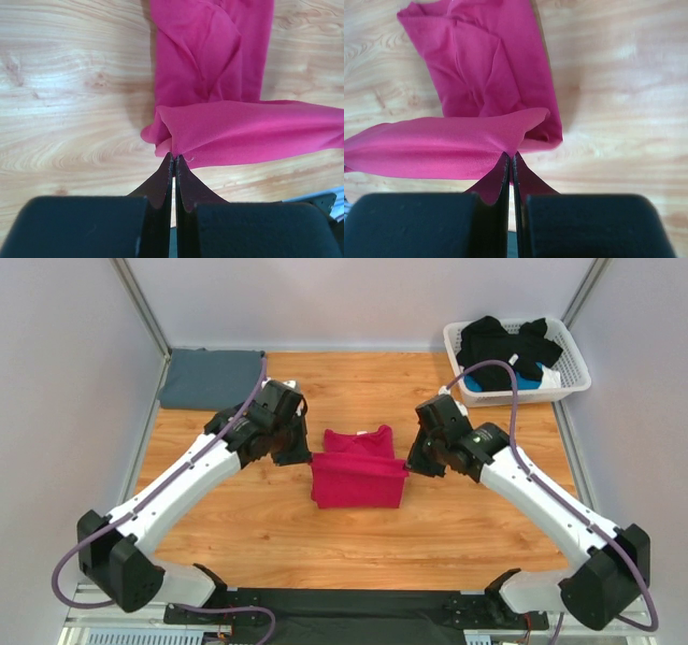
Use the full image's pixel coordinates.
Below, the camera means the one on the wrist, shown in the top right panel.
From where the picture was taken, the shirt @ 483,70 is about 11 in away.
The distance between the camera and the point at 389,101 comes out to 16 in.
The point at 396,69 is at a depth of 14 in.
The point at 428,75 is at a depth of 13 in.
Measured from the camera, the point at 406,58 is 13 in away.
